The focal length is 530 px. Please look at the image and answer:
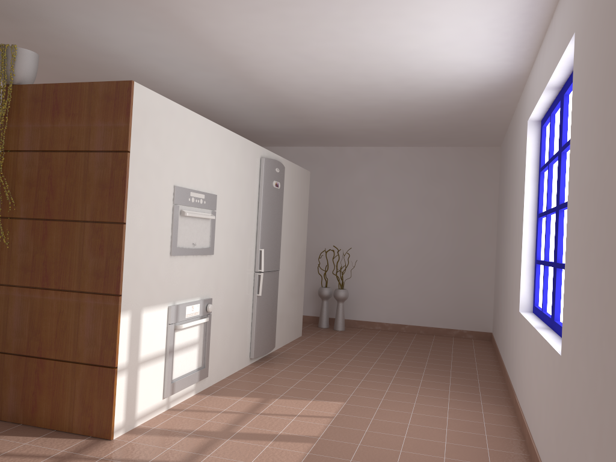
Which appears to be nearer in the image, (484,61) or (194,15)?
(194,15)

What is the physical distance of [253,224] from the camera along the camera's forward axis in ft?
15.8

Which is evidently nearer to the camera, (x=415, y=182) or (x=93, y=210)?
(x=93, y=210)

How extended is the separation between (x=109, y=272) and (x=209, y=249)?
105cm

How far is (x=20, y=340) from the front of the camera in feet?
10.3

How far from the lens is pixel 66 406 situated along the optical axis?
3024 millimetres

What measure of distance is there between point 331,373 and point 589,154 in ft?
10.6

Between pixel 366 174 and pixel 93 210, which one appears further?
pixel 366 174

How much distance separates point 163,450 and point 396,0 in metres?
2.74

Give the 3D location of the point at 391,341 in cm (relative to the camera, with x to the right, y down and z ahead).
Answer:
(100, 133, 638)

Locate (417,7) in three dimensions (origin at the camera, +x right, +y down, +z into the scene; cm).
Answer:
(62, -126, 300)

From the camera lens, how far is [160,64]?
425 centimetres

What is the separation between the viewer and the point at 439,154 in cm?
711

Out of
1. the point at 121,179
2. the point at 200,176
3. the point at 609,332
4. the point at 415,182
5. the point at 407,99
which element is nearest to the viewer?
the point at 609,332

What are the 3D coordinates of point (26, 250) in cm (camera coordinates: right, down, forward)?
(-165, 11, 313)

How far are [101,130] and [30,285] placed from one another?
1.00m

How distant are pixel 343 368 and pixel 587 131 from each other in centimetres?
339

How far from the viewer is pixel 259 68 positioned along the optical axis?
421 cm

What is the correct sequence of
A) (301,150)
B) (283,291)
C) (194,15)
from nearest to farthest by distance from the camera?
(194,15) < (283,291) < (301,150)

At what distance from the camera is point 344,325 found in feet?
24.2

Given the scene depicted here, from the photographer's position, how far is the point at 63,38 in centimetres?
377

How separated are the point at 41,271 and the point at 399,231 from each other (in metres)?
4.98

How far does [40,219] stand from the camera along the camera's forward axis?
314 centimetres
